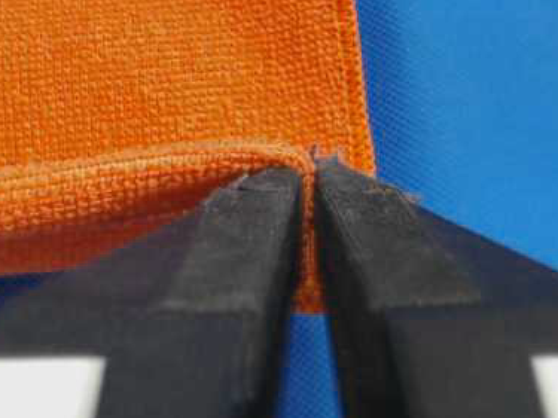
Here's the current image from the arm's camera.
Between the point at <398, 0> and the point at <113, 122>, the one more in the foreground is the point at <113, 122>.
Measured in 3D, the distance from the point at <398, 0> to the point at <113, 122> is 0.077 m.
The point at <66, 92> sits 0.190 m from the camera.
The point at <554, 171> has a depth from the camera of 0.216 m.
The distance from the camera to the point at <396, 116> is 0.217 m.
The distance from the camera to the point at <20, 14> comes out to 0.193 m.
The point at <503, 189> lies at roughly 0.215 m from the camera.
